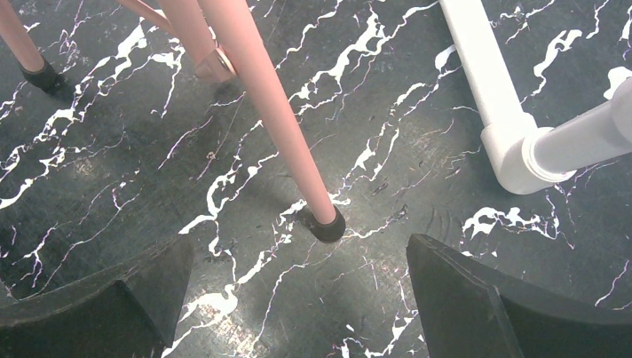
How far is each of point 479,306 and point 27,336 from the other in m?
0.090

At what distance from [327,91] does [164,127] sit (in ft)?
0.402

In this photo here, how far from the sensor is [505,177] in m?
0.253

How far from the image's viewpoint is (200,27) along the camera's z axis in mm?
223

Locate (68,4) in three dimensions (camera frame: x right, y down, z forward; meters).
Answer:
(-0.198, -0.139, 0.304)

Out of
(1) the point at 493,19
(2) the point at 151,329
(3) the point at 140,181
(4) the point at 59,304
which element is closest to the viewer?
(4) the point at 59,304

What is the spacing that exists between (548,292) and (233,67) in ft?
0.362

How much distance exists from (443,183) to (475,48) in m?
0.096

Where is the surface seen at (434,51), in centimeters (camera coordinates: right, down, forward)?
(8.9, -9.6, 29.6)

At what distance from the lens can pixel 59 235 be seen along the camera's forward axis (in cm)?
26.1

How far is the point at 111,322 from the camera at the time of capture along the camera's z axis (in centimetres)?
8.4

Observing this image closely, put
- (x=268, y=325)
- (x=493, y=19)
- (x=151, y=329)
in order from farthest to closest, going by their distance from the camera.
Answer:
(x=493, y=19) > (x=268, y=325) > (x=151, y=329)

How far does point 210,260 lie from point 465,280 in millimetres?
198

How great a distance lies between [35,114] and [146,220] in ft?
0.402

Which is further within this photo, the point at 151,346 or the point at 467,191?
the point at 467,191

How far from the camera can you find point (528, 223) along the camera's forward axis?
0.872 ft

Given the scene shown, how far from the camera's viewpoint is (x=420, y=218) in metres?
0.266

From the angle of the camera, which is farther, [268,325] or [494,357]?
[268,325]

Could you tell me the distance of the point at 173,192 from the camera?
26.9 centimetres

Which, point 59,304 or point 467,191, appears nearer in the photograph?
point 59,304

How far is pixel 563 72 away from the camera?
293mm

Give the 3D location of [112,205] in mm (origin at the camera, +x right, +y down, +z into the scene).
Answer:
(-144, 19, 267)

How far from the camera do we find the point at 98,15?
30.1 cm
